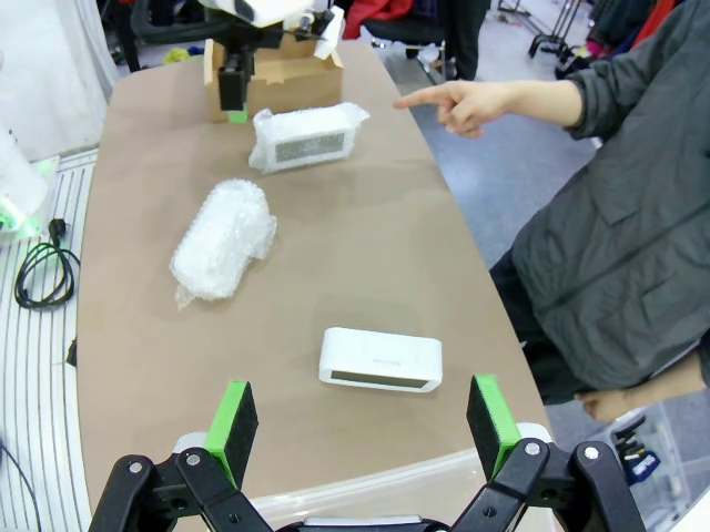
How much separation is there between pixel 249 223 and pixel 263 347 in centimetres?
15.6

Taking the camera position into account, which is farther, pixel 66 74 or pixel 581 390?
pixel 66 74

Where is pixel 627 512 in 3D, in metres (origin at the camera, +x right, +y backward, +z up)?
(0.061, -0.064, -0.053)

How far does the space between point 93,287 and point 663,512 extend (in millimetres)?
2028

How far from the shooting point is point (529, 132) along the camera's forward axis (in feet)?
7.223

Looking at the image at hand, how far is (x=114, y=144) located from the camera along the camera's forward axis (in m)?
0.636

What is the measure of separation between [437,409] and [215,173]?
488 mm

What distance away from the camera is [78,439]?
51.0cm

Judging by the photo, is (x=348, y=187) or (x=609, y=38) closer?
(x=348, y=187)

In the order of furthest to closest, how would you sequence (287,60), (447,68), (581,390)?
(447,68) > (287,60) > (581,390)

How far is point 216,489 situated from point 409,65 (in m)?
2.682

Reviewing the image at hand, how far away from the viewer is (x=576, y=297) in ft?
1.860

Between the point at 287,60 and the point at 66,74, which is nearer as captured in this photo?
the point at 287,60

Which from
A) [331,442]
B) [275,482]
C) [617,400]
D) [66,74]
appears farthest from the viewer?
[66,74]

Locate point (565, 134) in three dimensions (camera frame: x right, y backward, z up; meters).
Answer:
(1.347, -2.258, 0.899)

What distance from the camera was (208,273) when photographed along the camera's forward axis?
45.1 centimetres

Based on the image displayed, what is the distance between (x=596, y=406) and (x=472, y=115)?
1.852 ft

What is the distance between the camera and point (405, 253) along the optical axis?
0.578 m

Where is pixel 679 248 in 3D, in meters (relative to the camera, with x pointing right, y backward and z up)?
(0.411, -0.396, 0.032)

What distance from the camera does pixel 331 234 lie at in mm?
581

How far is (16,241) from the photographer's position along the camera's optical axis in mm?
655

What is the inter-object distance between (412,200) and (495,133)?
5.954ft

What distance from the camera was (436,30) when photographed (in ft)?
6.067
